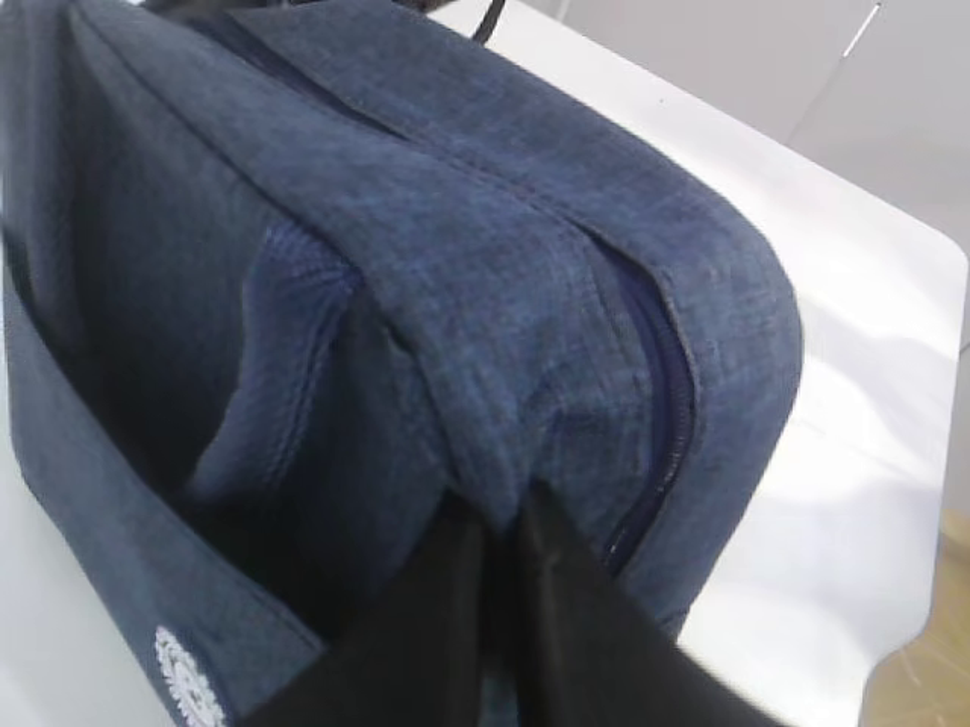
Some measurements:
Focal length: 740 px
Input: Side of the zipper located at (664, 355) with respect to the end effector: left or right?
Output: right
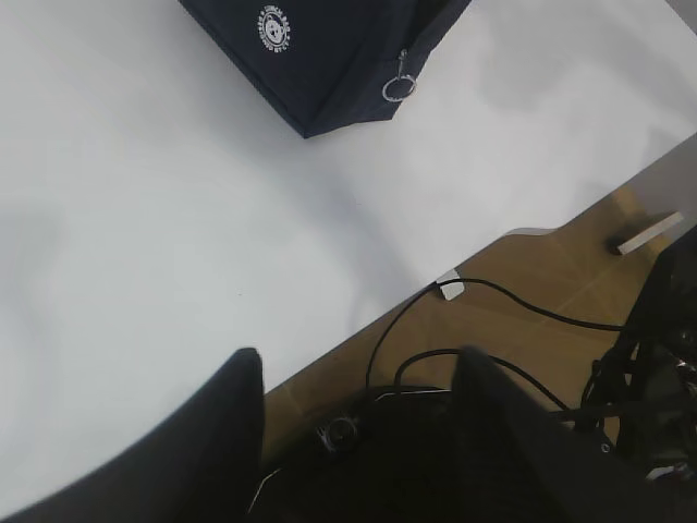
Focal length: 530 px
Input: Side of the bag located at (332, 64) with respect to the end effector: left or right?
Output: left
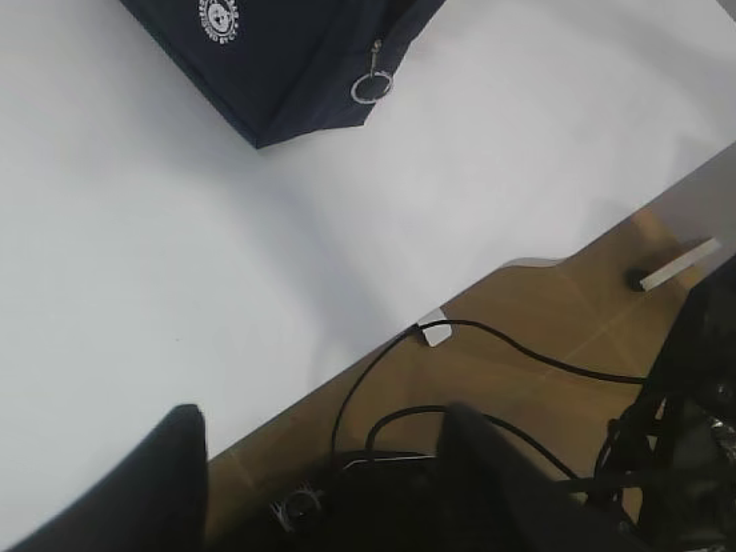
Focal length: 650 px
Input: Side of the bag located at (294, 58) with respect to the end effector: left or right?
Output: left
